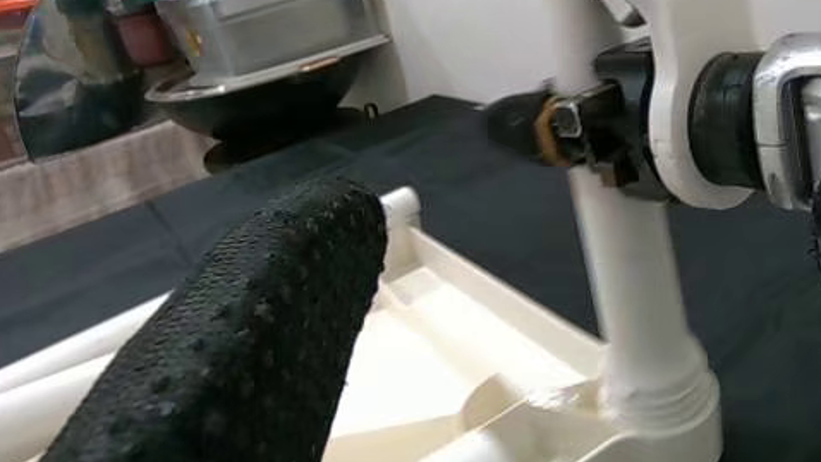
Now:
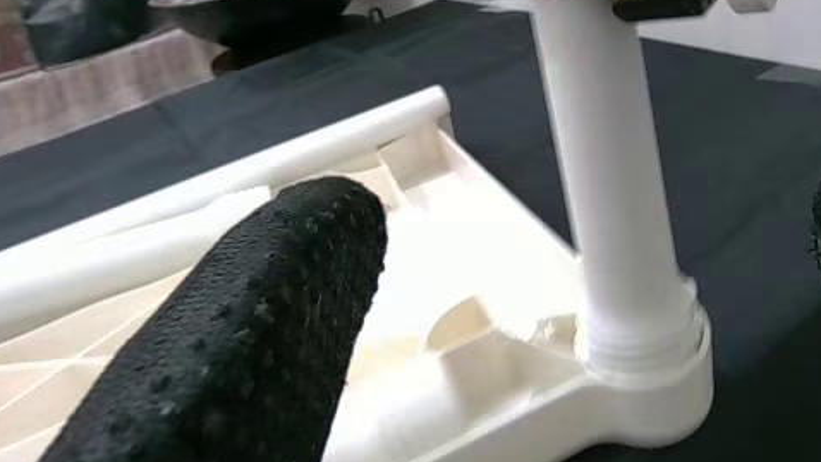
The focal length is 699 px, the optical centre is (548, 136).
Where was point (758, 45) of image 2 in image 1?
hidden
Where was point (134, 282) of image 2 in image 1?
hidden
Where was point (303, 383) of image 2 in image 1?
on the gripper
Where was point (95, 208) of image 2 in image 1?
[83, 319]
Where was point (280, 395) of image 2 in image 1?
on the gripper
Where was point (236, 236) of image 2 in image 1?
on the gripper
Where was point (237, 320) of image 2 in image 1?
on the gripper
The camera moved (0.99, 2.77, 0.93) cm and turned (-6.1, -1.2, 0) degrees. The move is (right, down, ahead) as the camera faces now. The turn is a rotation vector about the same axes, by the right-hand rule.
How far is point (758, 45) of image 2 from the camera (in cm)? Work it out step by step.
Same point in image 1: hidden, so can't triangulate
Depth by eye ≈ 58.6 cm
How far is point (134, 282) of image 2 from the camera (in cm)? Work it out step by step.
Same point in image 1: hidden, so can't triangulate
Depth by eye ≈ 39.3 cm
